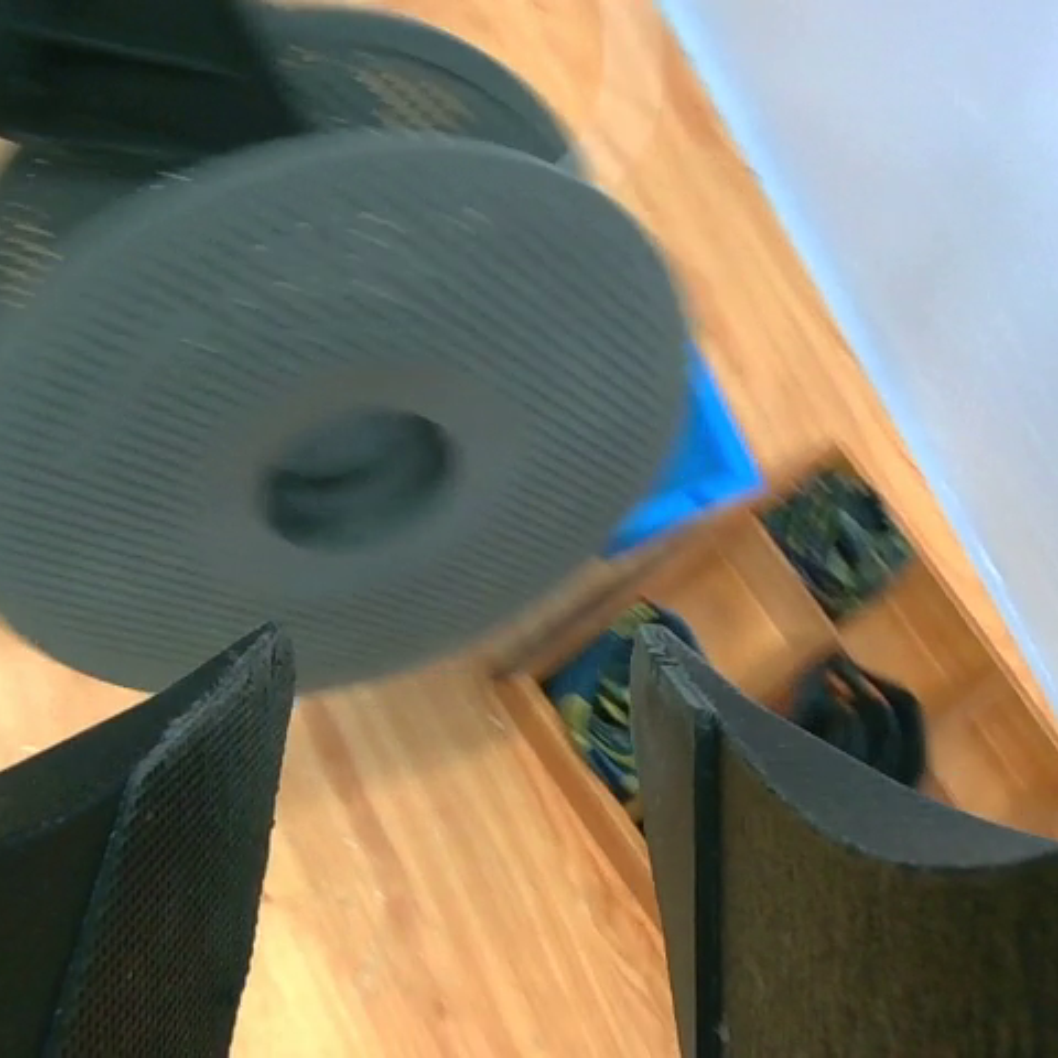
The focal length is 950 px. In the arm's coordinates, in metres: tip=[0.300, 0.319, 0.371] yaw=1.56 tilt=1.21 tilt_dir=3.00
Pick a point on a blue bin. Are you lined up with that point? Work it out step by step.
Blue bin: at (708, 479)
Spot straight below the gripper: (269, 780)
Gap right in the picture ≈ 0.200 m
Gap up in the picture ≈ 0.147 m
Picture right, in the arm's axes = (cos(yaw), sin(yaw)) = (cos(1.56), sin(1.56)) = (0.011, 1.000)
Picture up, in the arm's axes = (-sin(yaw), cos(yaw)) = (-1.000, 0.011)
Move = gap right · picture right + gap up · picture up = 0.200 · (0.011, 1.000) + 0.147 · (-1.000, 0.011) = (-0.145, 0.202) m
New position = tip + move = (0.300, 0.319) + (-0.145, 0.202) = (0.155, 0.521) m
Length of the move = √((-0.145)² + 0.202²) = 0.249 m
Lined up (within 0.02 m)? 0.249 ≥ 0.02, so no
